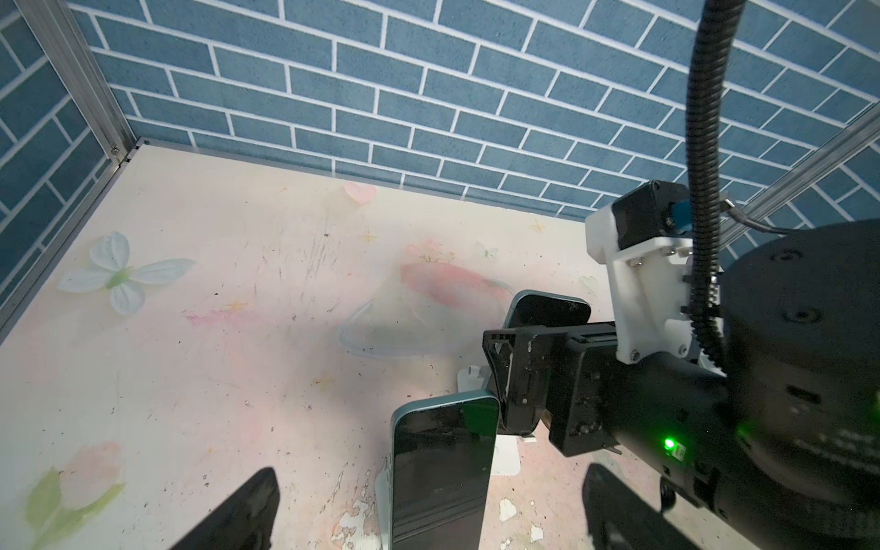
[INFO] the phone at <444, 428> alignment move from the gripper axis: Right 0.9cm / down 6.1cm
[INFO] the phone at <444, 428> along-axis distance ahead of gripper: 6.7cm
